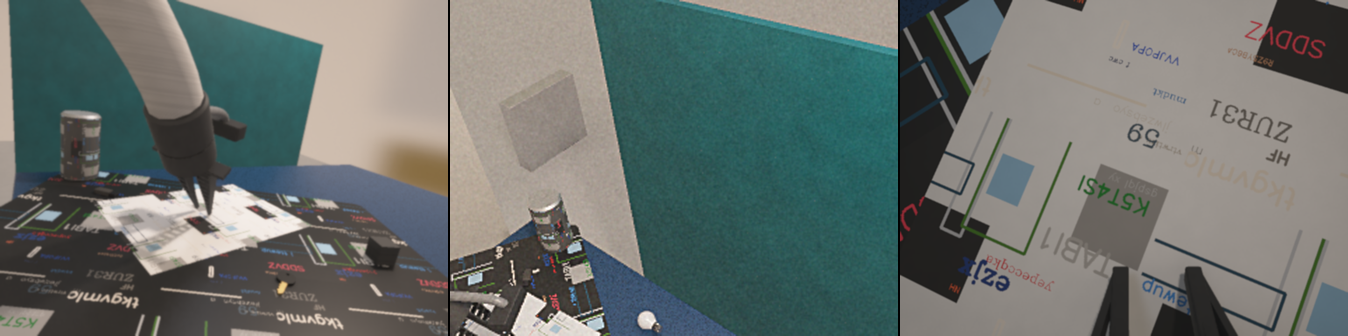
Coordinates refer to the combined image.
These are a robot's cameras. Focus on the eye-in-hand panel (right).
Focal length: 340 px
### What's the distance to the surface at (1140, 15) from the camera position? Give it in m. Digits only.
0.140

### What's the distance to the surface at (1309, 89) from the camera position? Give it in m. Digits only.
0.128

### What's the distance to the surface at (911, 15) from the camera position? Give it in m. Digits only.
0.156

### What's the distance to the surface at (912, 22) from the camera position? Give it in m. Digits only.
0.155

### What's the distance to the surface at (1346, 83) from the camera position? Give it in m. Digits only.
0.126

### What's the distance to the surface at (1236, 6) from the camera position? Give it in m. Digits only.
0.136

